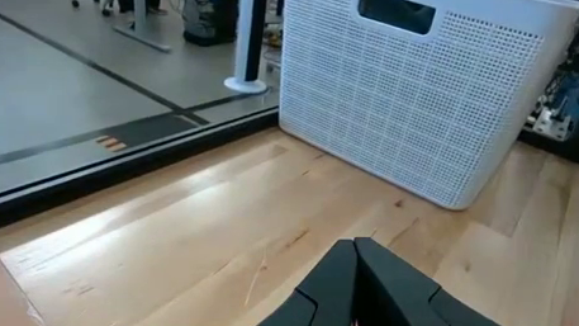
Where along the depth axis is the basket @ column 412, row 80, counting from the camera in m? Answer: 0.42 m
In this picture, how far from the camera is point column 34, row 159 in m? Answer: 1.99 m
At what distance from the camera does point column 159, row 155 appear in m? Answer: 0.44 m
